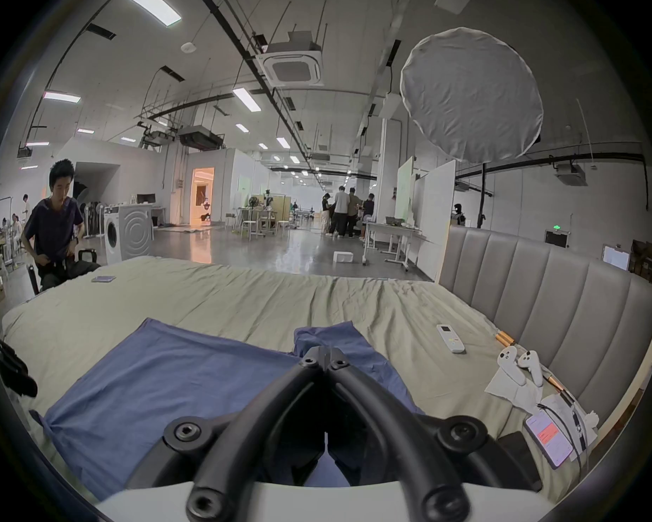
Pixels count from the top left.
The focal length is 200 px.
> Report the depth value at pixel (440, 314). Answer in a sentence.
Its depth is about 26.5 inches.
> I want to know how far pixel (280, 131) is from pixel (231, 99). Answer in a sentence.
It's about 90.9 inches.
> Checking: how far is pixel (198, 223) from my camera right now? Answer in a sentence.
The camera is 251.3 inches from pixel (198, 223).
